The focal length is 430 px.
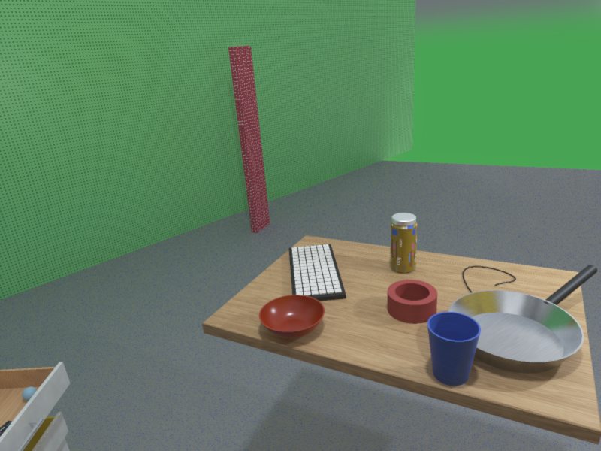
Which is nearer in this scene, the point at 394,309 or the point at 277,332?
the point at 277,332

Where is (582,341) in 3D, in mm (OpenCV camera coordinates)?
(509, 210, 781)

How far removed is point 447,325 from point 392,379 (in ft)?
0.474

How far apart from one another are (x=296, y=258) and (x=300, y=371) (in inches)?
40.00

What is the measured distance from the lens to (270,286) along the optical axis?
114.4 cm

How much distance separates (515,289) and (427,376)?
0.400 metres

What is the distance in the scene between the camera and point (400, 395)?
188.2 cm

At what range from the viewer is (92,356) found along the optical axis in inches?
90.37

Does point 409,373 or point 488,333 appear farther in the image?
point 488,333

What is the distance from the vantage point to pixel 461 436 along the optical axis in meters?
1.663

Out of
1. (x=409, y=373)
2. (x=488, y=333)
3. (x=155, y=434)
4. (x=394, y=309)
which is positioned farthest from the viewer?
(x=155, y=434)

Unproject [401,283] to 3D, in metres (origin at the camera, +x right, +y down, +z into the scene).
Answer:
(0.237, 0.135, 1.014)

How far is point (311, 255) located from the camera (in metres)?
1.265

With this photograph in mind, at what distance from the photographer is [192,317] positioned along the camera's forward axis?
257.1 cm

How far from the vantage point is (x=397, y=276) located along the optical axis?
1.141 meters

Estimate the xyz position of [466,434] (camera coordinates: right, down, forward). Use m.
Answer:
(0.639, 0.807, 1.668)

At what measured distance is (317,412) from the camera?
1.827 m

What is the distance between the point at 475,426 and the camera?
5.577 ft

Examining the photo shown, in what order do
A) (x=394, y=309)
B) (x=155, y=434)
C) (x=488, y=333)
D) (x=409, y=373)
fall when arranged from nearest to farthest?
(x=409, y=373), (x=488, y=333), (x=394, y=309), (x=155, y=434)

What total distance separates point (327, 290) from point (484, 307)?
0.357 meters

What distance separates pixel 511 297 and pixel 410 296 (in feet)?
0.706

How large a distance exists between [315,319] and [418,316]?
0.223m
